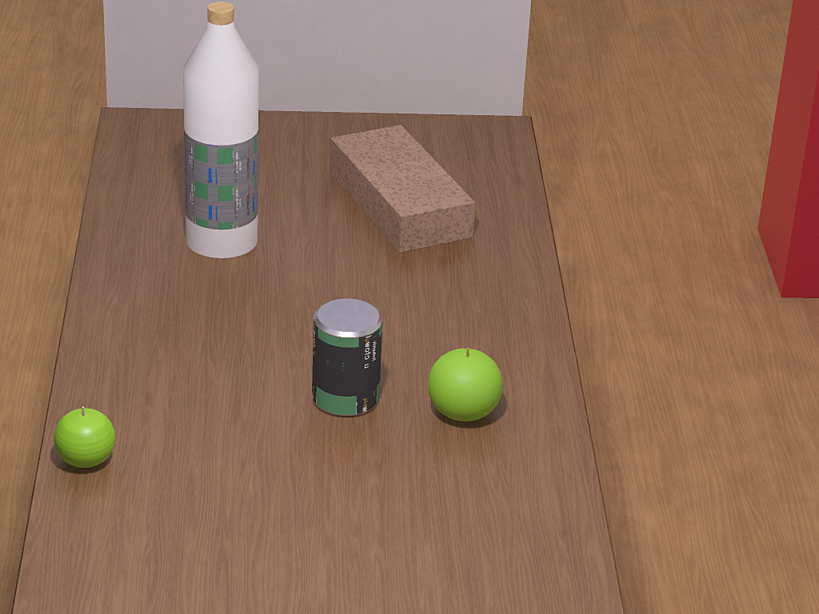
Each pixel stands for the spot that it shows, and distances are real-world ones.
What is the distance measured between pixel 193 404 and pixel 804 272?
68.59 inches

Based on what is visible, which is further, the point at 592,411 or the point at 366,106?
the point at 592,411

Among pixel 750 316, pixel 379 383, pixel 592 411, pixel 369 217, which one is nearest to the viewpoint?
pixel 379 383

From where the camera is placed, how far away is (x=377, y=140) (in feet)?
8.92

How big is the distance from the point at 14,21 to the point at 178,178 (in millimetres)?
2027

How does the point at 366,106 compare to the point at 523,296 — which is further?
the point at 366,106

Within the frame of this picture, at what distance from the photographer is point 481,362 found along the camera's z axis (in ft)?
7.43

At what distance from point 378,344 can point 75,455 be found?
34.3cm

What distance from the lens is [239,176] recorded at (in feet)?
8.22

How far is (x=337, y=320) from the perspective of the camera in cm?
225.2

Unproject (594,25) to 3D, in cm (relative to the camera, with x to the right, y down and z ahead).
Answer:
(41.3, -62.9, 472.1)

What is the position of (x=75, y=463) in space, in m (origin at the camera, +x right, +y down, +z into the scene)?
(-0.343, 0.161, 2.175)

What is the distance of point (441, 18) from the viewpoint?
9.946 feet

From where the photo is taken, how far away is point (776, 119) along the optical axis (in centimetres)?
384.6

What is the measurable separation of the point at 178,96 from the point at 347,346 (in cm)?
95.1

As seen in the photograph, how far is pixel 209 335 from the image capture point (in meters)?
2.42

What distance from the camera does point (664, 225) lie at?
398.9cm

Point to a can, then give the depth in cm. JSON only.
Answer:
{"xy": [346, 356], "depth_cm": 224.7}
